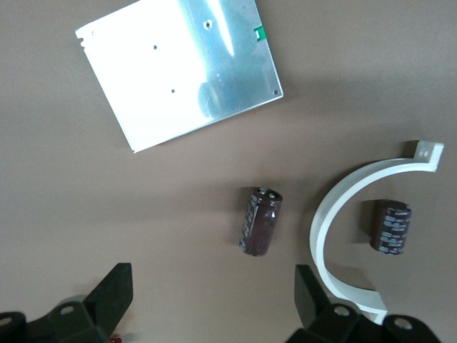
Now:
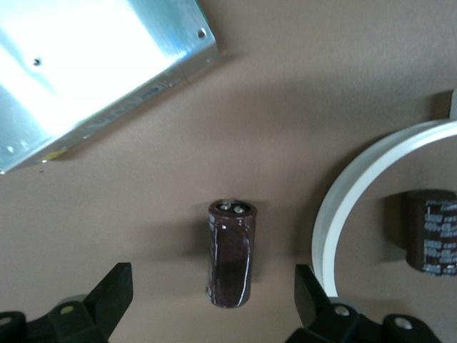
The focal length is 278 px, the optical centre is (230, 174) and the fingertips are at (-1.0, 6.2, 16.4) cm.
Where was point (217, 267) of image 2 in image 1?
[252, 231]
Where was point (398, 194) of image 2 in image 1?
[373, 201]
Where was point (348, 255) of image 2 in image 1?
[333, 235]
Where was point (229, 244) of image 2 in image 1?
[263, 217]
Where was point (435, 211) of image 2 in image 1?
[392, 214]
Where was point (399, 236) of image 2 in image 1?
[368, 227]
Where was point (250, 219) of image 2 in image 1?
[278, 203]
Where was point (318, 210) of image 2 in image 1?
[319, 203]
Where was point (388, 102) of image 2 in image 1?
[377, 141]
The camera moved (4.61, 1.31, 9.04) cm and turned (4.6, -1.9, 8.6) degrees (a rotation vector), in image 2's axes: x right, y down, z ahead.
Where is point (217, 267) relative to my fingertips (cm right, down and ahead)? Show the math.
Same point in image 1: (252, 231)
Lens distortion: small
With the camera's turn undone = (252, 231) rotated by (-4.6, 1.9, -8.6) degrees = (272, 250)
Shift in x = 272 - 217 = 55 px
Pixels from centre = 272 - 230 = 42 px
Depth = (focal length * move right - pixels from centre * move ahead) / shift = (278 * 4.61 - 42 * 9.04) / 55 = (1281.58 - 379.68) / 55 = 901.9 / 55 = 16.4 cm
Right of the camera = (x - centre x) * depth / focal length = (217 - 230) * 16.4 / 278 = -0.8 cm
Down from the camera = (y - centre y) * depth / focal length = (267 - 174) * 16.4 / 278 = 5.5 cm
From the fingertips = (right, down, depth) - fingertips = (-0.8, 5.5, 16.4) - (-1.0, 6.2, 16.4) = (0.2, -0.7, 0.0) cm
Between the fingers? yes
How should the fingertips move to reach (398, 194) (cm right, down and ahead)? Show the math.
Same point in image 1: (373, 201)
Lens distortion: small
With the camera's turn undone = (373, 201) rotated by (-4.6, 1.9, -8.6) degrees = (390, 201)
Shift in x = 390 - 398 = -8 px, too small to triangulate
Depth ≈ 18.1 cm
Right of the camera ≈ 11.1 cm
Down from the camera ≈ 1.3 cm
From the fingertips = (right, down, depth) - fingertips = (11.1, 1.3, 18.1) - (-1.0, 6.2, 16.4) = (12.1, -4.9, 1.7) cm
Between the fingers? no
